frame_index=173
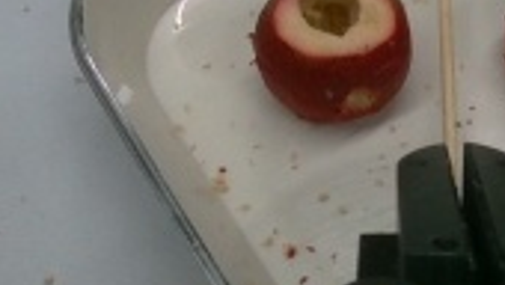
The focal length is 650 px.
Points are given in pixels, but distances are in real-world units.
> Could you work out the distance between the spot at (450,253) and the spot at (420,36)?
approximately 7.2 centimeters
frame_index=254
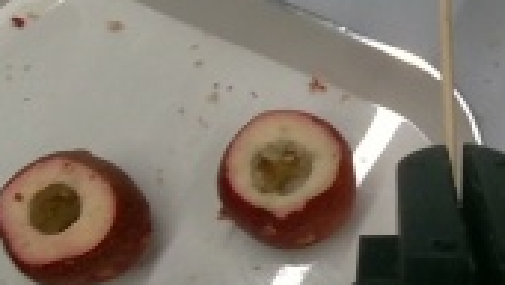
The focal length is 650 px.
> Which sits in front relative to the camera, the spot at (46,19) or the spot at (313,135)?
the spot at (313,135)
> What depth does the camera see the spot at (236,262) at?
approximately 15.4 centimeters
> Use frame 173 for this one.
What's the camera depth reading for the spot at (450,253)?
approximately 7.1 centimeters
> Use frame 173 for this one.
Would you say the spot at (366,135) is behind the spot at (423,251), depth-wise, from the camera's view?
yes
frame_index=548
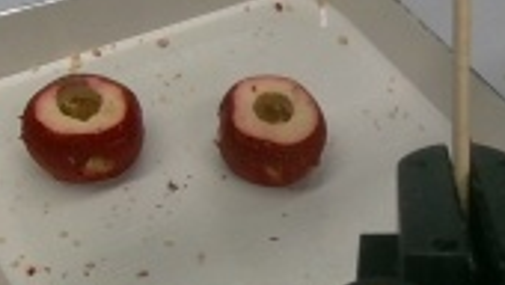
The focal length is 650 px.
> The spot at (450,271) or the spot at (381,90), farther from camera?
the spot at (381,90)
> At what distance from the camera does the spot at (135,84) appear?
approximately 20.7 centimeters
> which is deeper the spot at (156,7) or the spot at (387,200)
the spot at (156,7)
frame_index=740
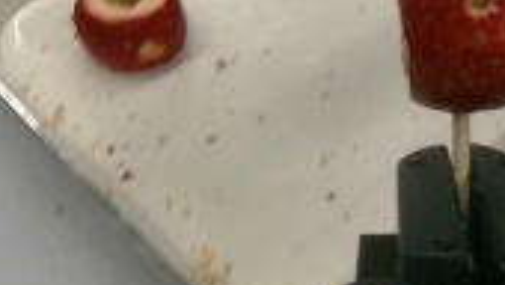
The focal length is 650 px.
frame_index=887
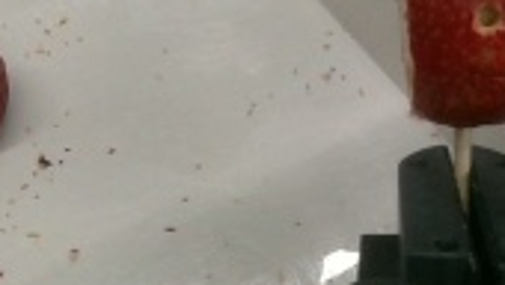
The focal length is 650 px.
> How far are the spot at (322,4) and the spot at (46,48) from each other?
approximately 7.6 centimeters
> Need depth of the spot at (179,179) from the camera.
approximately 15.4 centimeters
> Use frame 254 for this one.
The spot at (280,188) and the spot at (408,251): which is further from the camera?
the spot at (280,188)
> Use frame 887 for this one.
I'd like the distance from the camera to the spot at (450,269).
approximately 7.2 centimeters
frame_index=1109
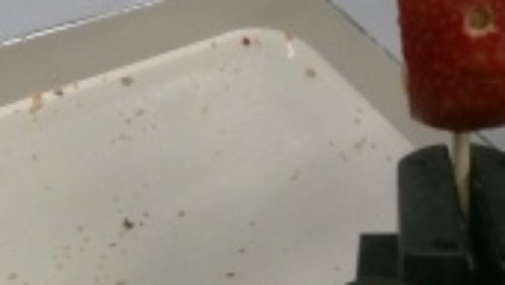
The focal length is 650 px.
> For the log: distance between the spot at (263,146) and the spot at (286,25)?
approximately 5.9 centimeters
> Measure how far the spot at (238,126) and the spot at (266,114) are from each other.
approximately 1.0 centimeters
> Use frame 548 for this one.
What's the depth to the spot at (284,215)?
approximately 18.0 centimeters
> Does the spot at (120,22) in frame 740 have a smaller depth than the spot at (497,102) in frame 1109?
no
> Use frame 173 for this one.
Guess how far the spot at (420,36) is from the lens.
approximately 13.2 centimeters
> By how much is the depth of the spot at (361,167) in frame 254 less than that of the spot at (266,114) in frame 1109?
5.6 centimeters
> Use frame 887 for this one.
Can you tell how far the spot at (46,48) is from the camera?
approximately 17.2 centimeters
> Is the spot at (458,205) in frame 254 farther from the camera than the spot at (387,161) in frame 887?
no
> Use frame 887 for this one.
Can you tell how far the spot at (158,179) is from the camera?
approximately 15.4 centimeters
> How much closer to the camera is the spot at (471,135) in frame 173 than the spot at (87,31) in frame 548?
9.3 centimeters
